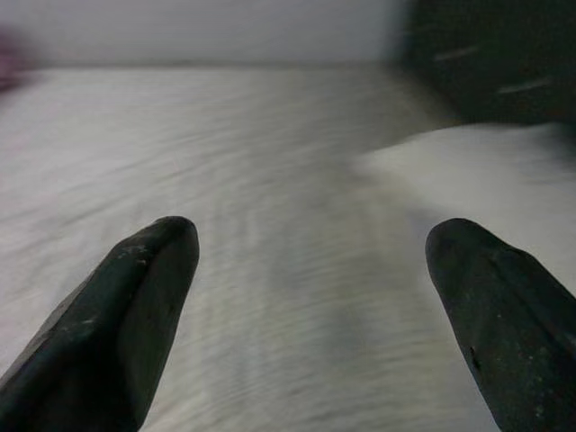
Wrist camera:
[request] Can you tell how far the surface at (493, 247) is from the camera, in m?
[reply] 0.078 metres
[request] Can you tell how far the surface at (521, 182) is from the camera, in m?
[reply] 0.452 metres
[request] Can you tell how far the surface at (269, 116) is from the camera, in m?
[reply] 0.951 metres
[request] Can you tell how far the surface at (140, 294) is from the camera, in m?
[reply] 0.066 metres
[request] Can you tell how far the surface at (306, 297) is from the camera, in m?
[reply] 0.512 metres
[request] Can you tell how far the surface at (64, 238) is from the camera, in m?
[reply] 0.613 metres
